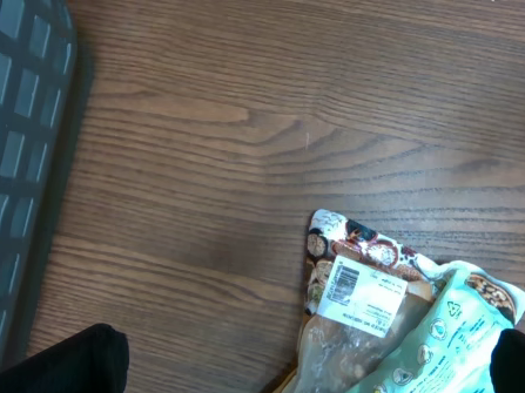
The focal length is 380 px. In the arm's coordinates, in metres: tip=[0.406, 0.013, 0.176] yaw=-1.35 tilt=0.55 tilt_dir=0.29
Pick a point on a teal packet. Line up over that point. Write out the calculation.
Teal packet: pixel (429, 385)
Where the gripper would land: (312, 287)
Gap right in the picture: about 0.069 m
Gap up in the picture: about -0.053 m
Picture right, in the arm's axes = (cos(yaw), sin(yaw)) = (cos(-1.35), sin(-1.35)) = (0.219, -0.976)
Picture up, in the arm's axes = (-sin(yaw), cos(yaw)) = (0.976, 0.219)
Move = gap right * picture right + gap up * picture up = 0.069 * (0.219, -0.976) + (-0.053) * (0.976, 0.219) = (-0.037, -0.079) m
Goal = tip + move = (0.406, 0.013) + (-0.037, -0.079) = (0.369, -0.066) m
Length of the move = sqrt((-0.037)^2 + (-0.079)^2) = 0.087 m
Lined up before moving (within 0.02 m)? 0.087 >= 0.02, so no
